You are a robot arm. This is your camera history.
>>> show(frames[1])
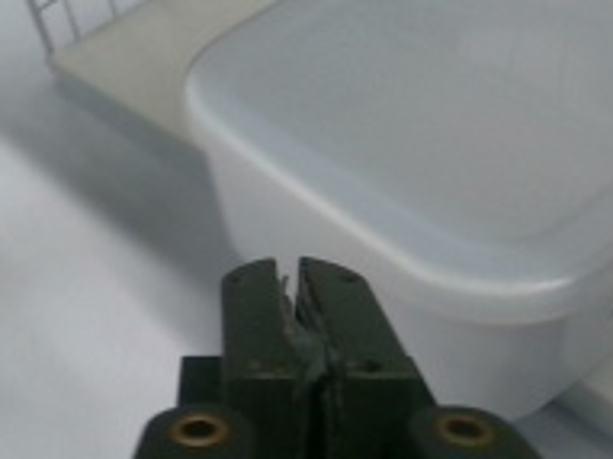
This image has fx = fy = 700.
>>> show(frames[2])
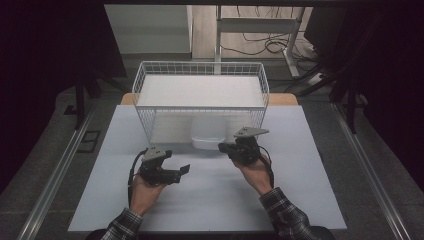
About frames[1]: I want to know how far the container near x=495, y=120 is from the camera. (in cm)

About 17.2 cm

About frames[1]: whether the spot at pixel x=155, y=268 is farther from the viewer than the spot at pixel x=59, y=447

Yes

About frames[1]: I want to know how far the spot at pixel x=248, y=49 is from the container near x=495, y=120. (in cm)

About 6.9 cm

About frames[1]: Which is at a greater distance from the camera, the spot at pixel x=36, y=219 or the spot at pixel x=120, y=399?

The spot at pixel x=36, y=219

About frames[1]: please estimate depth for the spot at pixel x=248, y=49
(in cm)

About 19.6 cm

